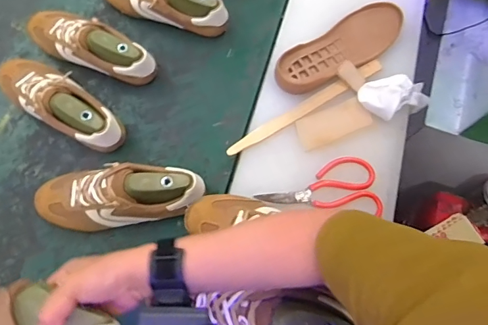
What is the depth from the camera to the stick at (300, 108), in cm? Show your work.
Edges: (227, 154), (380, 63)
Real span parallel to the image plane: about 29.2 cm
Span in pixels = sqrt((380 - 227)^2 + (154 - 63)^2) = 178 px
Focal length: about 400 px
Distance from the camera = focal length * real span / span in pixels = 400 * 29.2 / 178 = 65.6 cm
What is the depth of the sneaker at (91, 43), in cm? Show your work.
Edges: (27, 22), (157, 68)
Real span parallel to the image plane: about 25.2 cm
Span in pixels = sqrt((157 - 27)^2 + (68 - 22)^2) = 138 px
Distance from the camera = focal length * real span / span in pixels = 400 * 25.2 / 138 = 73.0 cm
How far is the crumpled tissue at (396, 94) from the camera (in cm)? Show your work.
Edges: (360, 103), (422, 84)
Real span parallel to the image plane: about 10.7 cm
Span in pixels = sqrt((422 - 360)^2 + (103 - 84)^2) = 65 px
Distance from the camera = focal length * real span / span in pixels = 400 * 10.7 / 65 = 65.8 cm
